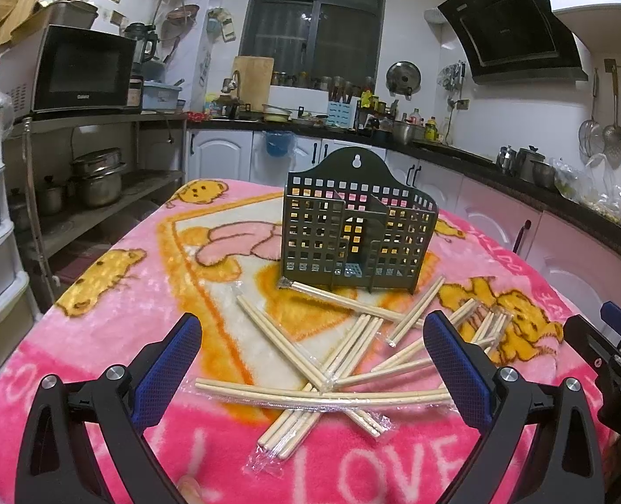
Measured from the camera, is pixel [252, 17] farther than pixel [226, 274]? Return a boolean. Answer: true
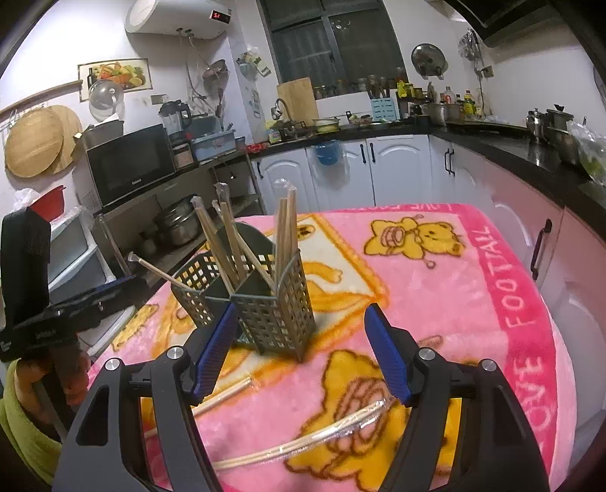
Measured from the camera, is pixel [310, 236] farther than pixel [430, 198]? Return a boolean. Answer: false
